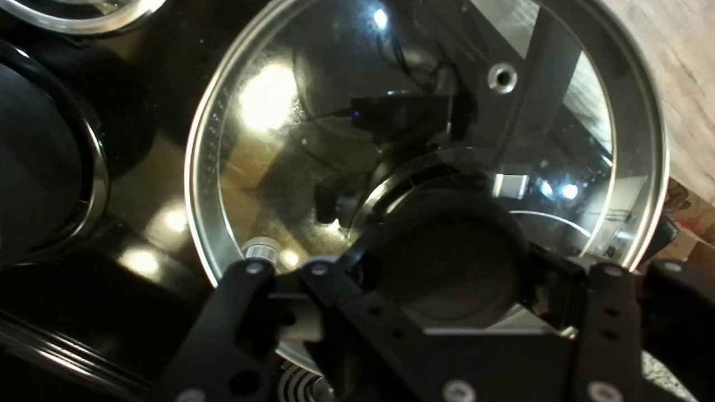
camera-to-pixel (363, 383) distance (m): 0.081
direct distance pixel (505, 366)–pixel (1, 192) (m): 0.326
dark round knob visible: Yep
